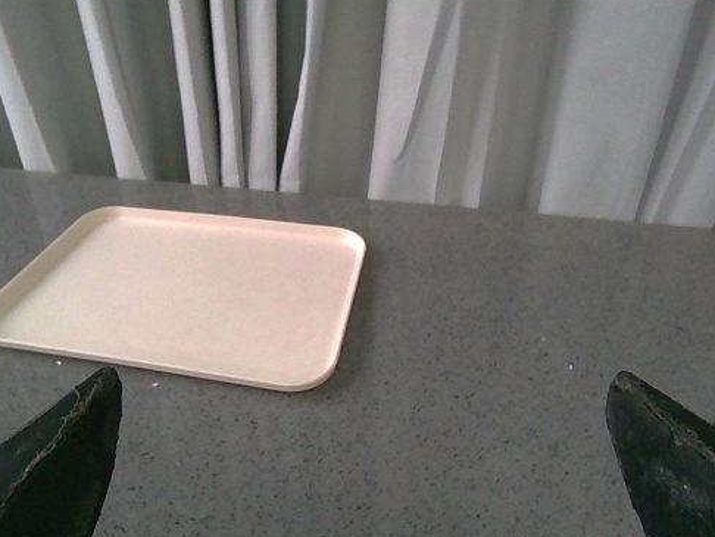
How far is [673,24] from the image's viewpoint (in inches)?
20.16

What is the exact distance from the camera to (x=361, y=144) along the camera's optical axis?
0.666 metres

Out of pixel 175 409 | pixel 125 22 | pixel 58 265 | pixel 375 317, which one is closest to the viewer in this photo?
pixel 175 409

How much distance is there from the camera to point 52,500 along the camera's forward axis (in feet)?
0.244

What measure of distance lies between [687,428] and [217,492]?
1.041 feet

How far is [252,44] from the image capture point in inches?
23.30

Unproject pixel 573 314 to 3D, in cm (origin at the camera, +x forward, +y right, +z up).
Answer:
(51.3, 18.3, -3.9)

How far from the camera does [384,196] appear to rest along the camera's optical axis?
67.5 cm

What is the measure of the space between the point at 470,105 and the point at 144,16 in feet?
1.200

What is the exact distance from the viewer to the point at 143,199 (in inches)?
26.29

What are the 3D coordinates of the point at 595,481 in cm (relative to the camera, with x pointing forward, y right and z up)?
(37.1, 14.5, -13.1)

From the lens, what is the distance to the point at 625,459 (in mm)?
98

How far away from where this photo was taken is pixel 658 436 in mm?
89

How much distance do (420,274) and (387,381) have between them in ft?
0.481

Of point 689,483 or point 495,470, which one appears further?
point 495,470

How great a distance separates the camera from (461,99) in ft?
1.907

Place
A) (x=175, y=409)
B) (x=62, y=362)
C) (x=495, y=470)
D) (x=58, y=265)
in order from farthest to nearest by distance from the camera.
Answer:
(x=58, y=265) > (x=62, y=362) > (x=175, y=409) > (x=495, y=470)

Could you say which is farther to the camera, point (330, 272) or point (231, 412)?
point (330, 272)

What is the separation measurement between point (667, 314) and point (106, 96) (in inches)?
24.22

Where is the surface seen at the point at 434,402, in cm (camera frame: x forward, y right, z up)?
(42.1, 5.4, -9.4)

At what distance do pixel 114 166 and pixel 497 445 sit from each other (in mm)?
585

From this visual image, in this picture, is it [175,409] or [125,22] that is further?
[125,22]

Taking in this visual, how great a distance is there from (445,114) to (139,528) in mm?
450
